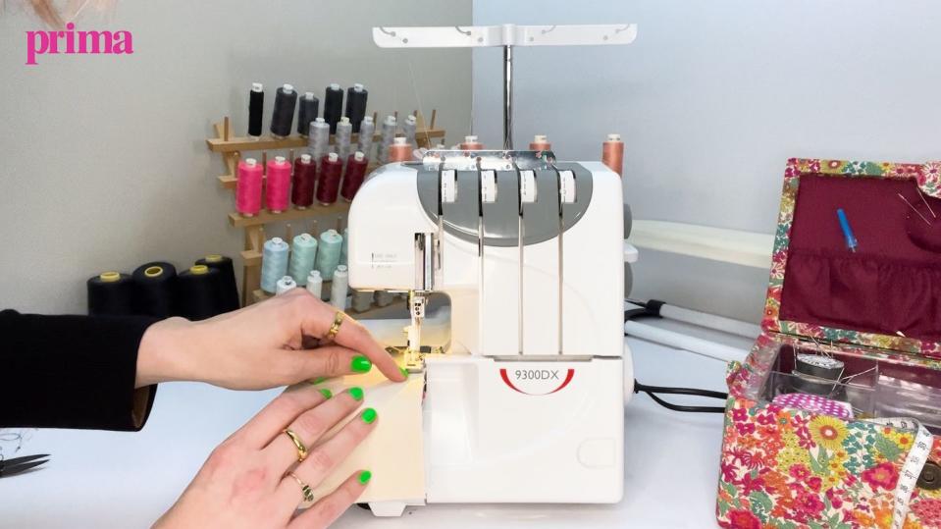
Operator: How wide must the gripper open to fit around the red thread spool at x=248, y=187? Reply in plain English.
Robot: The true width of the red thread spool at x=248, y=187 is 2.8cm.
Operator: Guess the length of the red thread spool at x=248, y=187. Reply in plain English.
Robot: Measured end to end, the red thread spool at x=248, y=187 is approximately 6.6cm.
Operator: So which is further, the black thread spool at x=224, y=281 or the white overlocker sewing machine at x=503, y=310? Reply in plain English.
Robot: Comparing the black thread spool at x=224, y=281 with the white overlocker sewing machine at x=503, y=310, the object at greater depth is the black thread spool.
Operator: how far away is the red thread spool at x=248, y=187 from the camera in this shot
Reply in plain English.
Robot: Looking through the camera, the red thread spool at x=248, y=187 is about 111.4cm away.
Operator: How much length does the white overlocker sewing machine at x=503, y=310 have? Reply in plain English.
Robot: At its longest, the white overlocker sewing machine at x=503, y=310 measures roughly 38.3cm.
